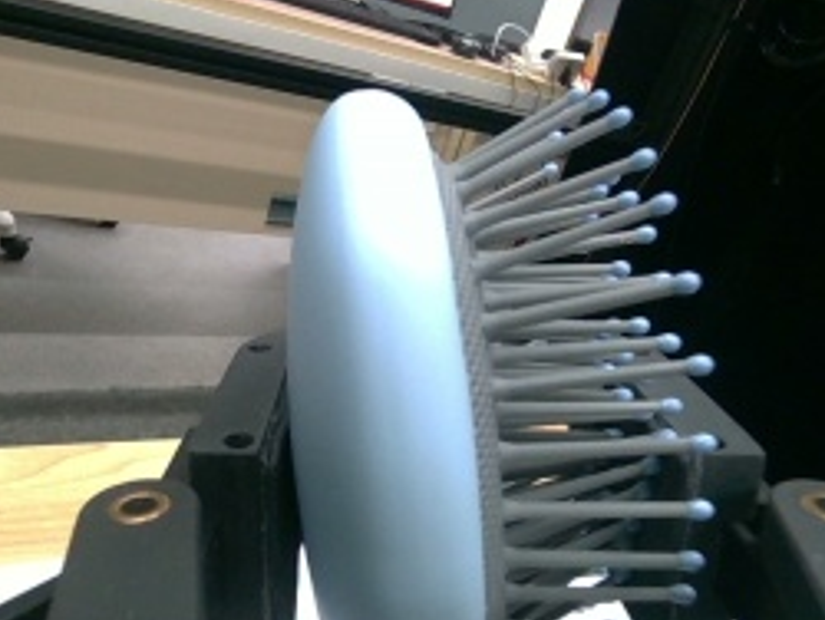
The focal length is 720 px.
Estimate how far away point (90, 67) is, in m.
1.143
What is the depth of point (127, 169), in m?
1.272
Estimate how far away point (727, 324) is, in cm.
137.8
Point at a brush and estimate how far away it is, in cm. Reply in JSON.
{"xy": [483, 436], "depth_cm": 7.1}
